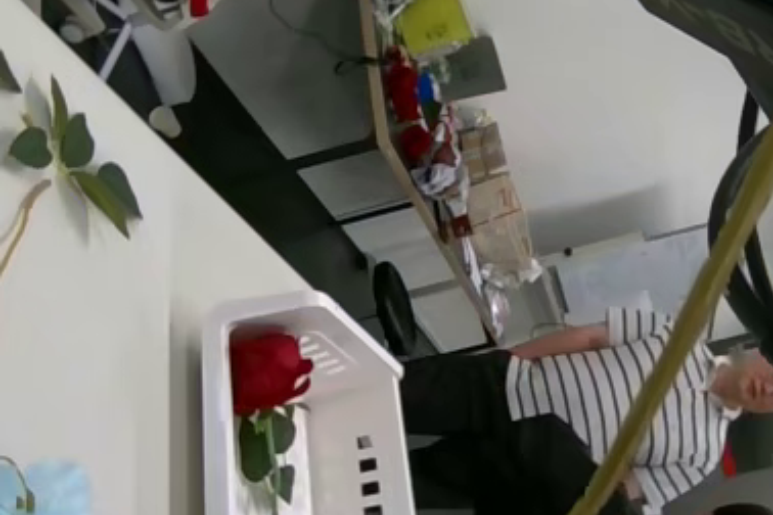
Question: If the camera pans steadily, which direction, right or left, keeps the red flower at 260,372 in view the longest?
Answer: left

Question: For the slowest grab of the red flower at 260,372, should the gripper parked at the left or right edge of the picture be used?
Answer: right

